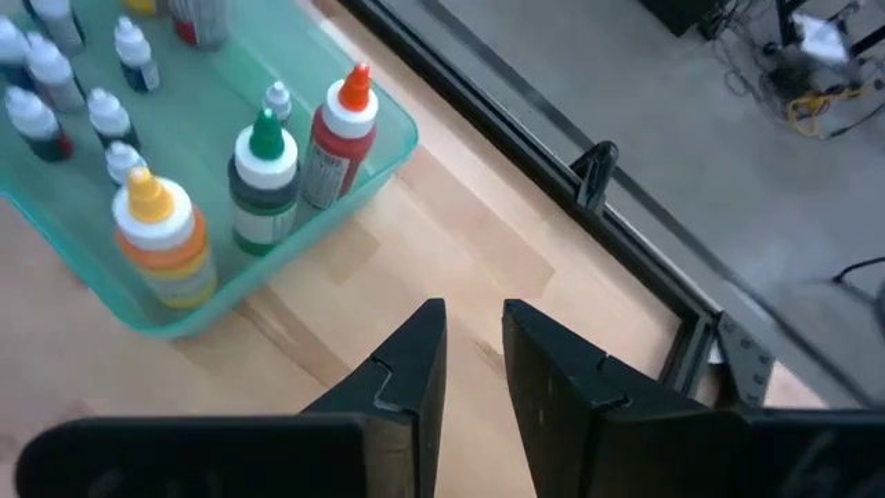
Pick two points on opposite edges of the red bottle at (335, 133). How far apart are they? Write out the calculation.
Real size ≈ 3.2 cm
Edges: (312, 122), (368, 149)
Apparent size = √((368 − 312)² + (149 − 122)²) = 62 px
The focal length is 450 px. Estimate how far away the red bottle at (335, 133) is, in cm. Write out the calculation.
Depth = focal length × real size ÷ apparent size = 450 × 3.2 ÷ 62 = 23.2 cm
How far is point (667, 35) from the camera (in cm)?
233.3
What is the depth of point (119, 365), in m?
0.231
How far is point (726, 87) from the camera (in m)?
2.364
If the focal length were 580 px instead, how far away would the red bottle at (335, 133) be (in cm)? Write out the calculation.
Depth = focal length × real size ÷ apparent size = 580 × 3.2 ÷ 62 = 29.9 cm
